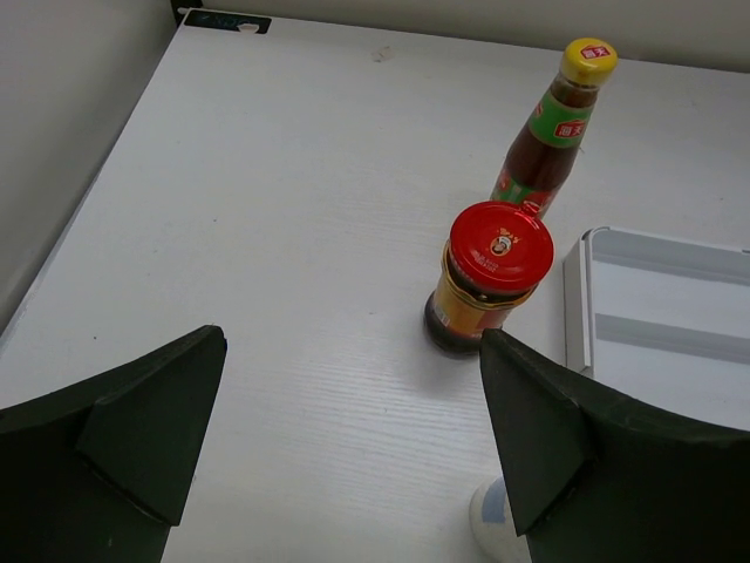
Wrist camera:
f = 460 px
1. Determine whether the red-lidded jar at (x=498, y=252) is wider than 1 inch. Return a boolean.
True
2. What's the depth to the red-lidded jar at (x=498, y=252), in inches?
11.1 inches
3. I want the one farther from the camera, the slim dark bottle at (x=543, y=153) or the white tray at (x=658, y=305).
The white tray
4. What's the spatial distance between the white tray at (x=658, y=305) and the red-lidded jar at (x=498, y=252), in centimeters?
22.4 centimeters
